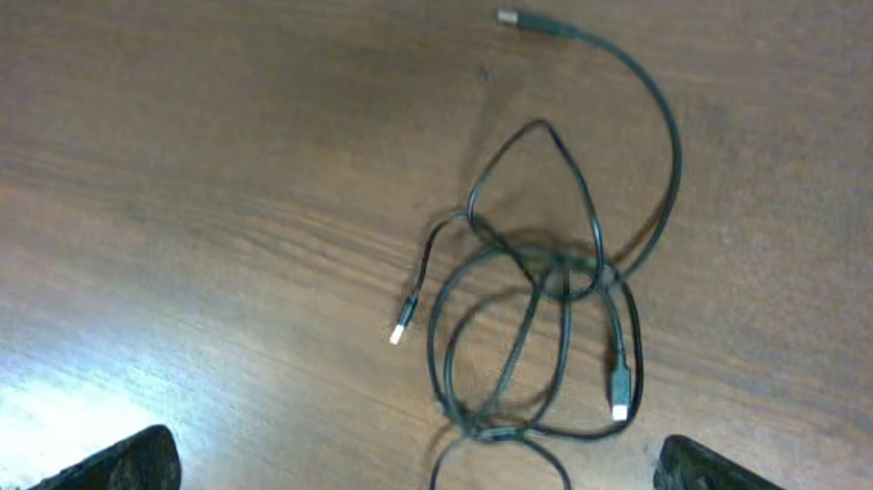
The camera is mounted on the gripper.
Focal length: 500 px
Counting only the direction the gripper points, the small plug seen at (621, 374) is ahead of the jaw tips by 16.6 cm.
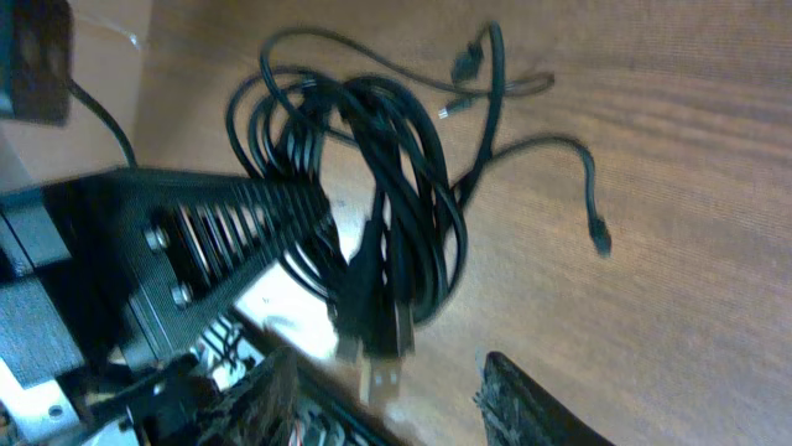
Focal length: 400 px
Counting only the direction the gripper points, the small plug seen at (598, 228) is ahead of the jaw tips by 18.2 cm.
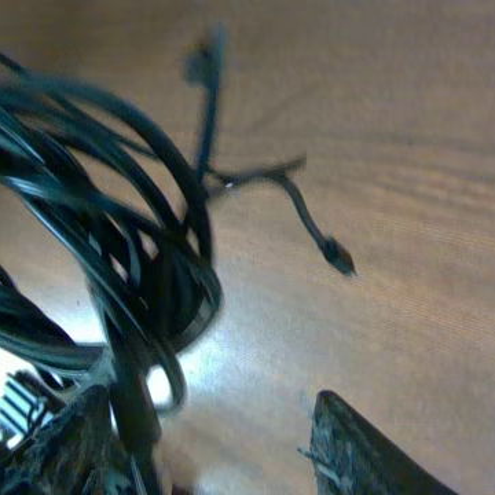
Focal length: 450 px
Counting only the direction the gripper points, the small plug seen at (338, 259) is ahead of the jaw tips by 25.4 cm.
